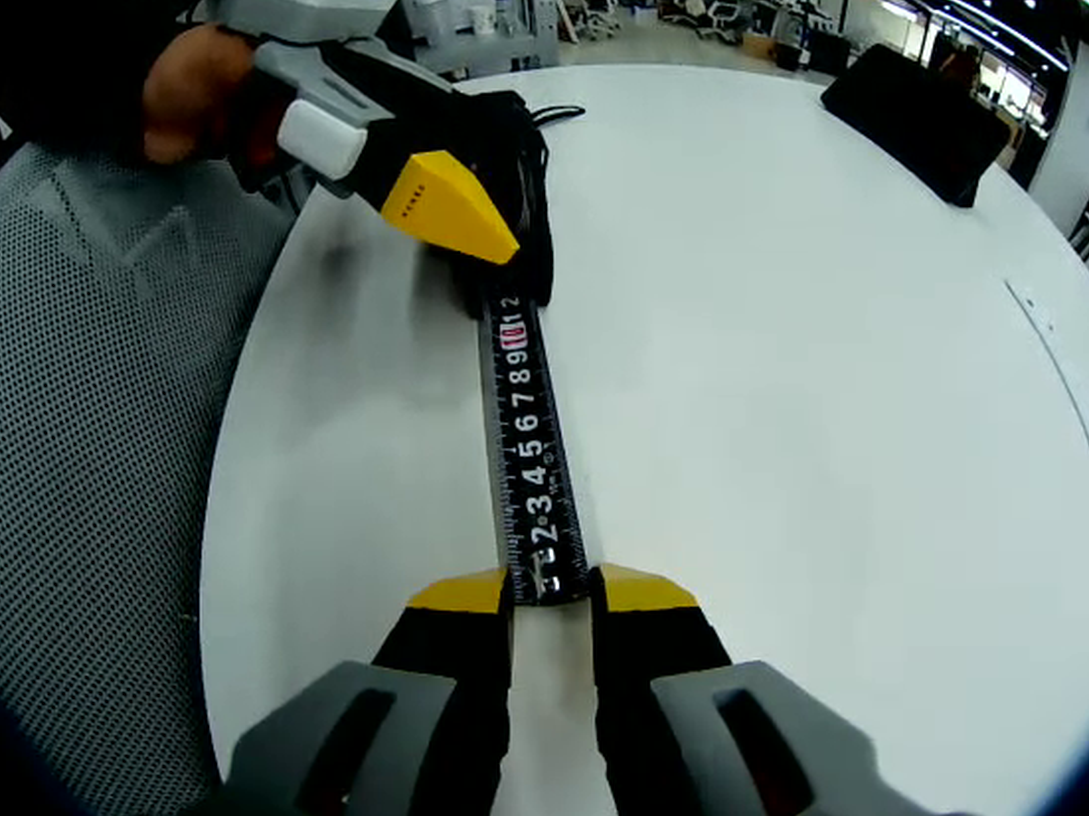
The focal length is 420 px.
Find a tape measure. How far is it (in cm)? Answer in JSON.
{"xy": [534, 500], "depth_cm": 12.7}
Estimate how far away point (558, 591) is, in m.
0.111
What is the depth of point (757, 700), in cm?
4.6
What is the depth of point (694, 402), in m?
0.157
